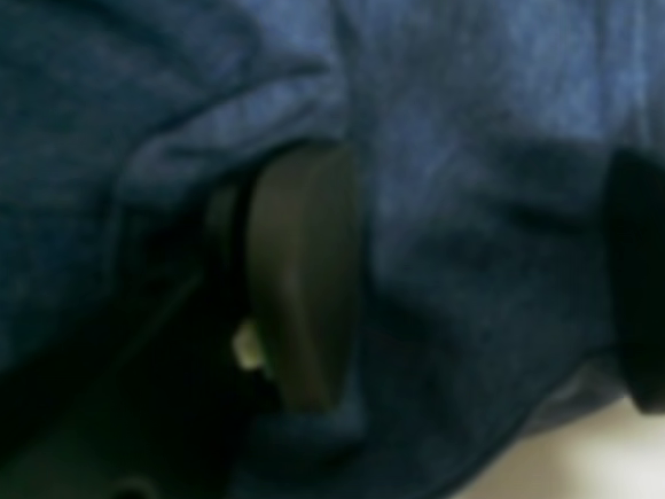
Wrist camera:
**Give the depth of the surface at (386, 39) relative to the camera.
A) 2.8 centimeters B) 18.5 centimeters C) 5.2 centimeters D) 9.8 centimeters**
D

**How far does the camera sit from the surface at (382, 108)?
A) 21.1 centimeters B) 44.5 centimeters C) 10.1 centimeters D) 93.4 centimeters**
C

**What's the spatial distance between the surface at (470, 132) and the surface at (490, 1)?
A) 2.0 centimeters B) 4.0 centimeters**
A

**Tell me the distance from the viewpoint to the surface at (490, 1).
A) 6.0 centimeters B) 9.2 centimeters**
B

